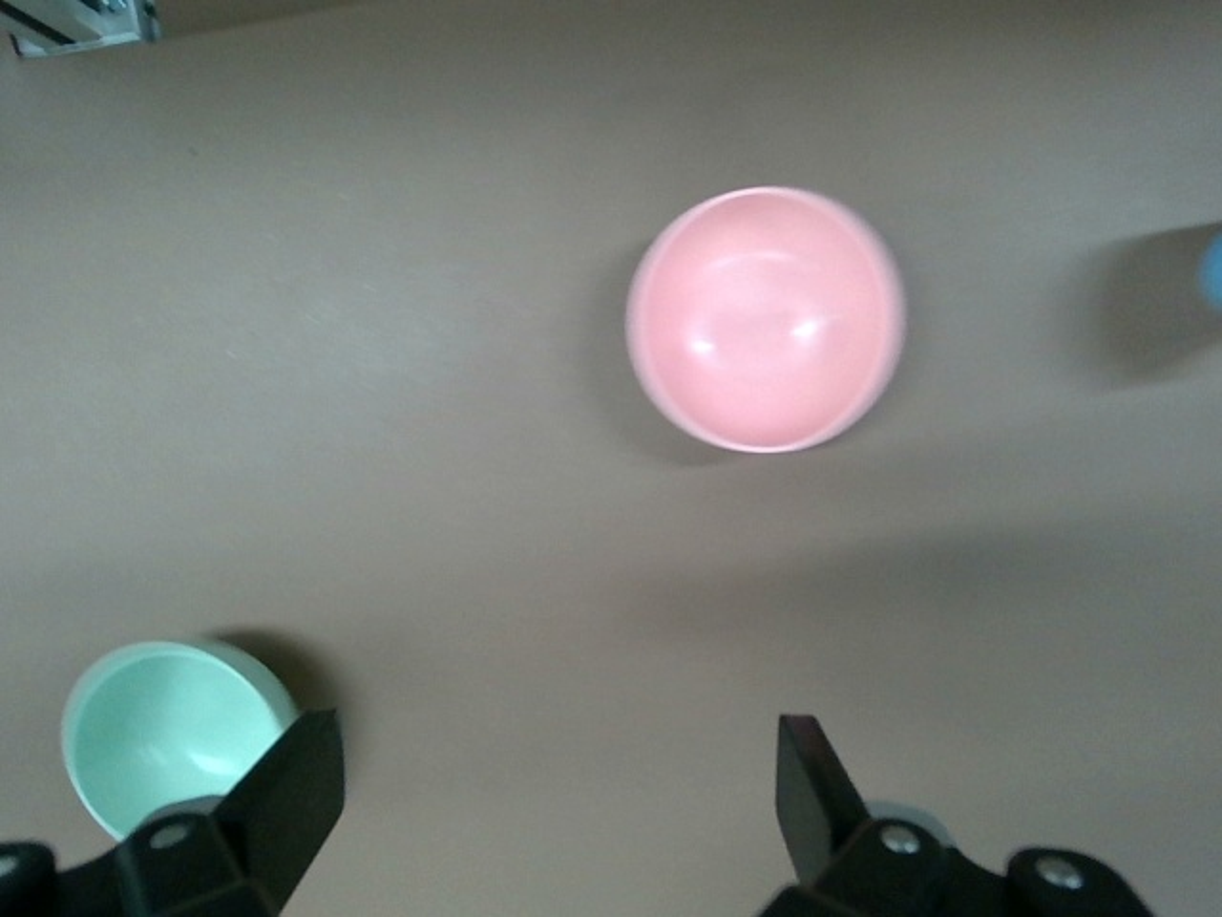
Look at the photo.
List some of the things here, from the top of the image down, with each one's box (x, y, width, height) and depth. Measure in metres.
- pink bowl: [626, 187, 279, 266]; 0.420 m
- mint green bowl: [61, 642, 237, 197]; 0.460 m

